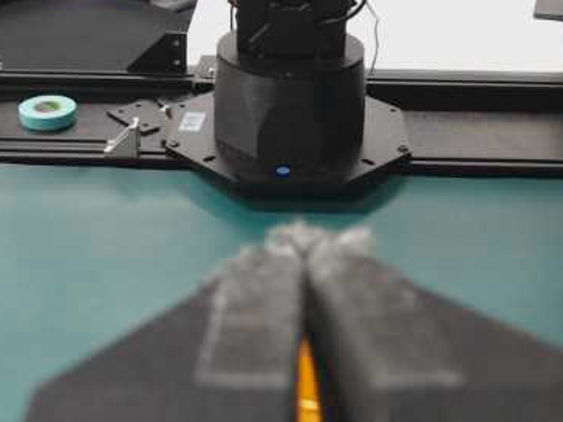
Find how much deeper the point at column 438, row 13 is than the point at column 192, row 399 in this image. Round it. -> 40 in
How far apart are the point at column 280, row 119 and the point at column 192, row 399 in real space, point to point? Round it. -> 26 in
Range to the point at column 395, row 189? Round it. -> 30 in
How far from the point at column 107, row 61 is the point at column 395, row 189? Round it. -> 35 in
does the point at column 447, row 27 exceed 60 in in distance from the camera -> no
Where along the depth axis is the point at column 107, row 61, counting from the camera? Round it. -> 60 in
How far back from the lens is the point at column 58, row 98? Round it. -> 35 in
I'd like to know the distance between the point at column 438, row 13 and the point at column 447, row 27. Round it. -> 2 in
